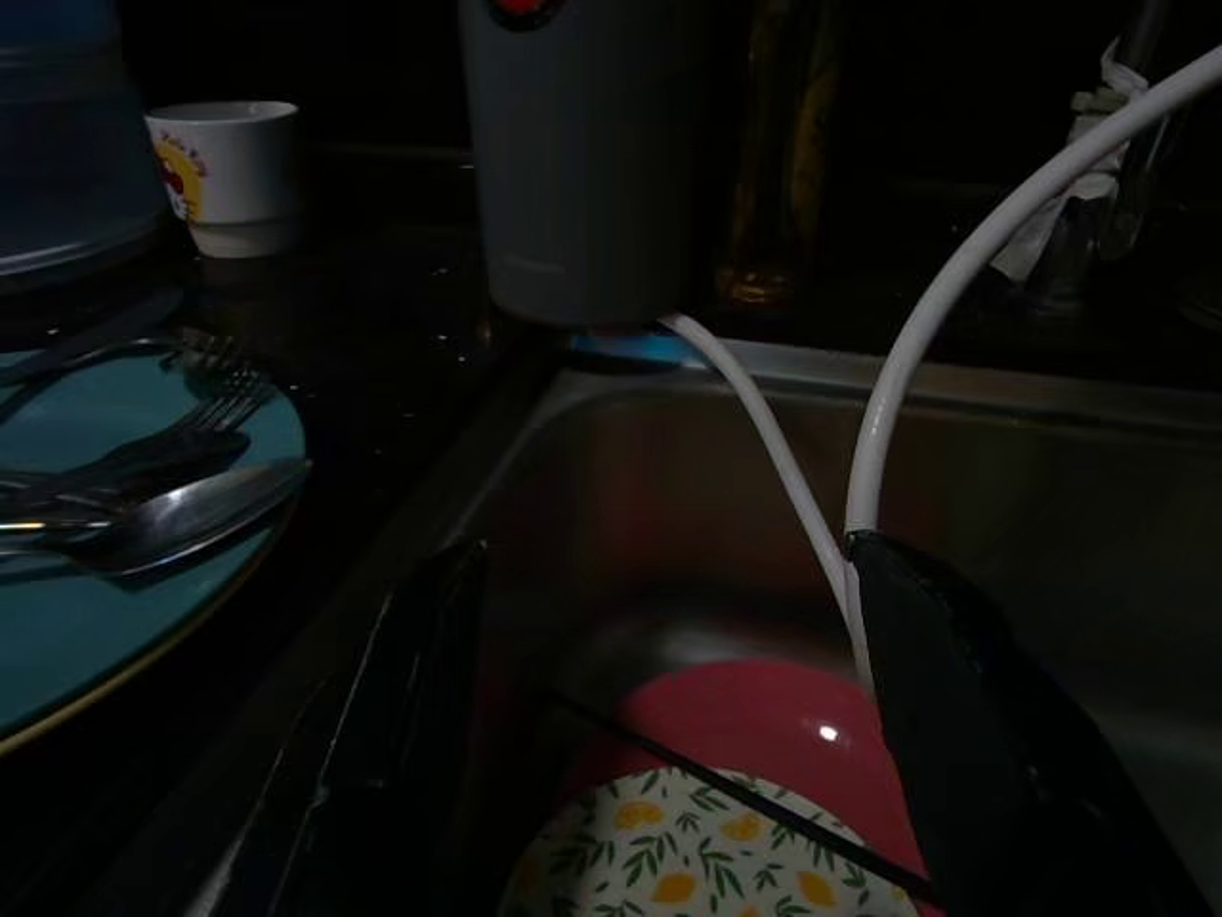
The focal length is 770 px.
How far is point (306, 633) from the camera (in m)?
0.223
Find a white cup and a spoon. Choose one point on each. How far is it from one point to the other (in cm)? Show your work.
White cup: at (222, 151), depth ≈ 44.2 cm
Spoon: at (163, 530), depth ≈ 21.8 cm
Offset across the image ≈ 21.6 cm
Depth offset = 44.2 - 21.8 = 22.4 cm
Total distance = √(offset across the image² + depth offset²) = √(21.6² + 22.4²) = 31.1 cm
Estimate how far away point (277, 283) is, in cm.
44.7
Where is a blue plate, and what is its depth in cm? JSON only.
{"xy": [79, 631], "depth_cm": 19.0}
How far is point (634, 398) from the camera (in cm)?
40.8
